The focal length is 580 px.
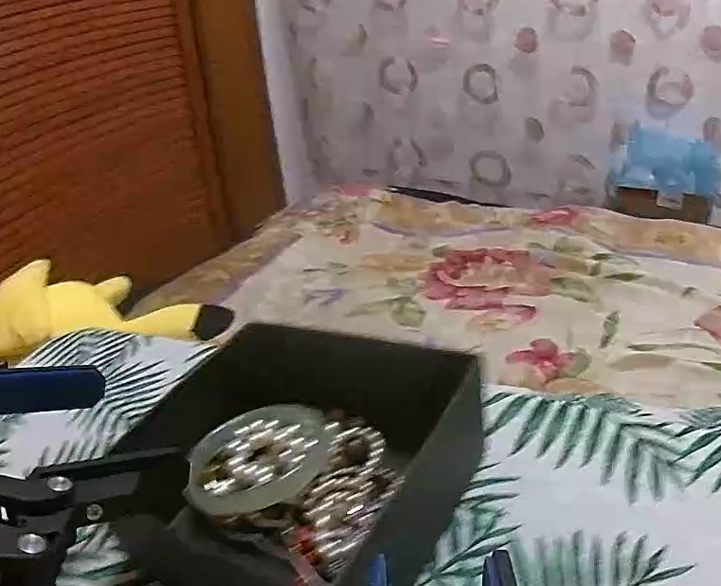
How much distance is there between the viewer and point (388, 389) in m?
0.269

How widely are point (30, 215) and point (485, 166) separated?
156.7 cm

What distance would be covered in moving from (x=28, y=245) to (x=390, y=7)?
154.6 cm

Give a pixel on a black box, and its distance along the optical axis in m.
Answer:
[438,450], 0.204 m

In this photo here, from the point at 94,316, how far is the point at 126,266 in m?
0.475

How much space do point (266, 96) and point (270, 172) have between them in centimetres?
32.6

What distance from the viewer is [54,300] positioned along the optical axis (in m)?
0.723

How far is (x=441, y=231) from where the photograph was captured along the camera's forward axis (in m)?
1.330

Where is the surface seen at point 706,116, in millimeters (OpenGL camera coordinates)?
(1089, 646, -1626)

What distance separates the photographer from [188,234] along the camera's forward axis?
1360mm

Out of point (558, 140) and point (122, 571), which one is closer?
point (122, 571)

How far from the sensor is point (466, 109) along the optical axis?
6.661ft

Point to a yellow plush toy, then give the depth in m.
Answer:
(59, 308), 0.723 m

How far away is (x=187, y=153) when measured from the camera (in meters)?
1.329

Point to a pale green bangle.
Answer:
(225, 504)

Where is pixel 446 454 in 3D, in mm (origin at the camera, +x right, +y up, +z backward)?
(32, -61, -213)

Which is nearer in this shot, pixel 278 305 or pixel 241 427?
pixel 241 427

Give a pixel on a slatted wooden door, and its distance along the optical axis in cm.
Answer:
(11, 71), 89.0 cm

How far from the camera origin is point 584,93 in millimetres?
1805

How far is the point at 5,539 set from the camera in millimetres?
113

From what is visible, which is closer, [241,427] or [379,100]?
[241,427]
